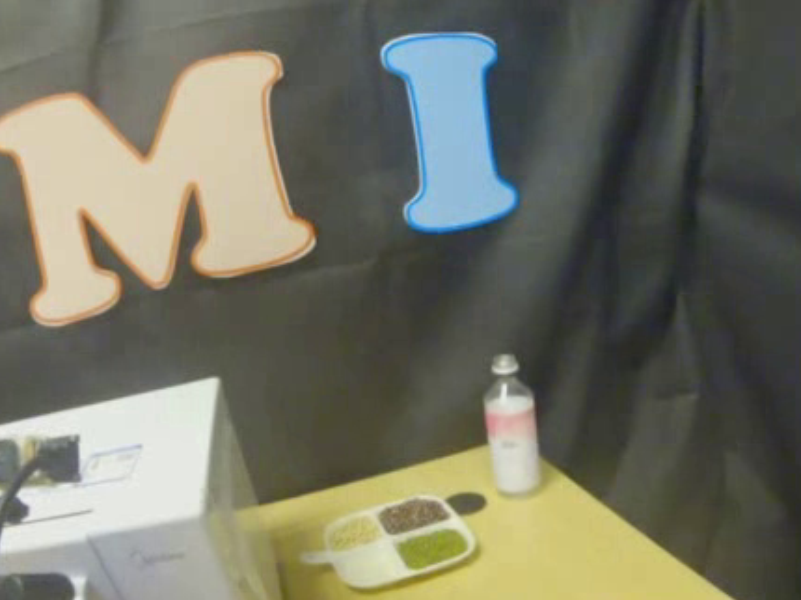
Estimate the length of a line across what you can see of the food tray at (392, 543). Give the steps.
Real span ~ 16.6 cm
Edges: (320, 564), (463, 522)
Span in pixels = sqrt((463 - 320)**2 + (564 - 522)**2) = 149 px
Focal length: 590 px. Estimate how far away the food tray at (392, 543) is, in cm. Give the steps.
Distance = focal length * real span / span in pixels = 590 * 16.6 / 149 = 65.7 cm
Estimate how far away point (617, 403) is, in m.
0.888
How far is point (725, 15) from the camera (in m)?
0.603
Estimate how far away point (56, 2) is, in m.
0.470
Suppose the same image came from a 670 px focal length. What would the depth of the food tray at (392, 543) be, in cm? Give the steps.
Distance = focal length * real span / span in pixels = 670 * 16.6 / 149 = 74.6 cm
